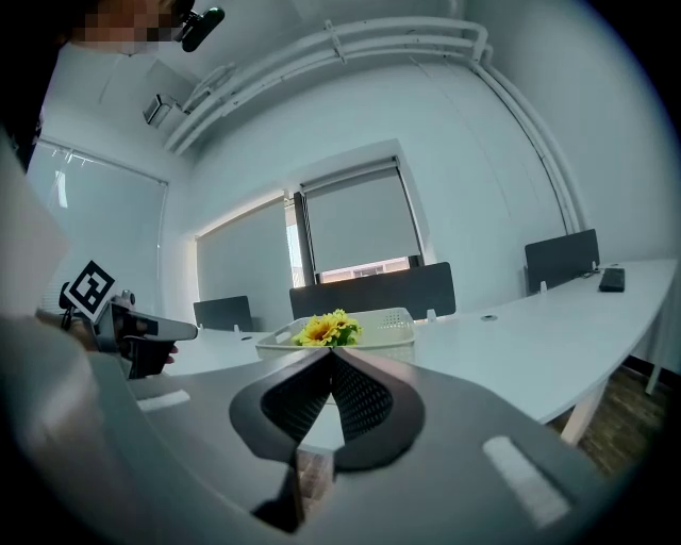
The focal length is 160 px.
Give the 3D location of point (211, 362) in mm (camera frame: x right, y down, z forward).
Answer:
(-523, 383, 510)

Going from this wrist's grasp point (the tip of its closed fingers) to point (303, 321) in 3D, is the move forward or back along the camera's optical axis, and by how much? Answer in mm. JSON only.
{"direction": "forward", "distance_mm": 435}

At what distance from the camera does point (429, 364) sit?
347mm

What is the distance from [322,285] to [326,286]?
0.057 ft

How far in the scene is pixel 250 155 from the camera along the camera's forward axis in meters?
1.100

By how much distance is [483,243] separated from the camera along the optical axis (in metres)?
0.641

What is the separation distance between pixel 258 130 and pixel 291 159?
67.2cm

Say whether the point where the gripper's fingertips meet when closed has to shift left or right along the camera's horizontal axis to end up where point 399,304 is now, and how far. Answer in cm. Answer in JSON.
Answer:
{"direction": "right", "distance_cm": 28.1}

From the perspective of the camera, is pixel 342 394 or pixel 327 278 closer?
pixel 342 394

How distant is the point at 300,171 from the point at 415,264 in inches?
38.54

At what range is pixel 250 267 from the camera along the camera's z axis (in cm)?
118.5

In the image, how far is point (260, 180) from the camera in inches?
40.97

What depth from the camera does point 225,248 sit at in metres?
1.290

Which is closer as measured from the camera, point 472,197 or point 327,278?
point 472,197

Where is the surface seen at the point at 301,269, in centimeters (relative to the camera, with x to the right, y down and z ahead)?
(-26.5, -0.2, 116.7)

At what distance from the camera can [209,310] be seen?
3.584 feet

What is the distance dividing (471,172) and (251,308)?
1.735m

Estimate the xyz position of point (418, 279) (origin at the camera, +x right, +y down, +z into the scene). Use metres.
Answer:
(0.351, 0.040, 0.652)

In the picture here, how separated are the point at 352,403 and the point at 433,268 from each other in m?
0.699

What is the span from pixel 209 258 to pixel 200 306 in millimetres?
502

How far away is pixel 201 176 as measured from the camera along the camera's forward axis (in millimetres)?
1341

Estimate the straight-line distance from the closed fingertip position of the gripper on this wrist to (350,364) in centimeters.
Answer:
3.4

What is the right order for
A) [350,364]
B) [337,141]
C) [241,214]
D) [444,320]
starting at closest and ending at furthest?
1. [350,364]
2. [444,320]
3. [337,141]
4. [241,214]

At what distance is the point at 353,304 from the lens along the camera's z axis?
736mm

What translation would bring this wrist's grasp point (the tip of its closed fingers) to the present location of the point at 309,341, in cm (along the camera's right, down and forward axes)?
(-5.5, 10.3, 22.6)

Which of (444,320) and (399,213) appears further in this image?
(399,213)

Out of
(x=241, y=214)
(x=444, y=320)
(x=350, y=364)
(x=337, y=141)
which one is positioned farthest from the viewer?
(x=241, y=214)
